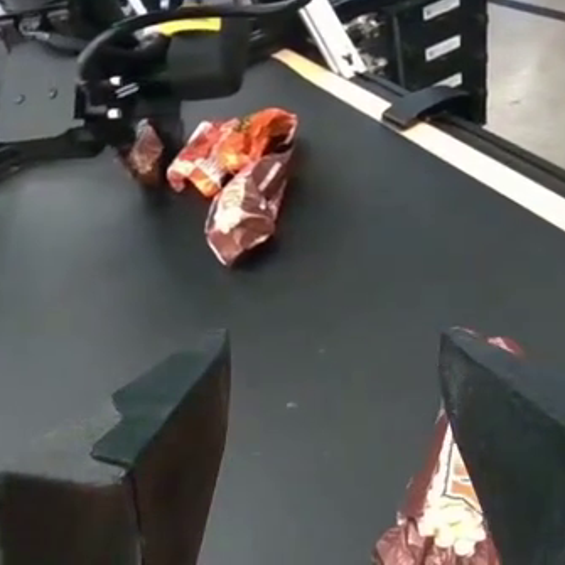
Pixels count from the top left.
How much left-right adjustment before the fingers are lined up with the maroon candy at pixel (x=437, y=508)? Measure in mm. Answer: right 37 millimetres
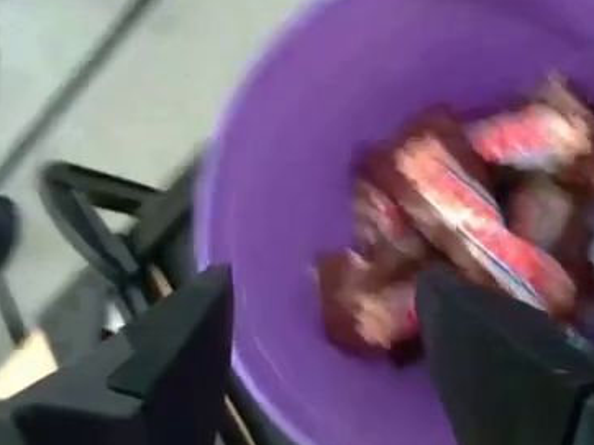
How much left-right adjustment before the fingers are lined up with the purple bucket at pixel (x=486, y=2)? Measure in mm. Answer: right 52 millimetres
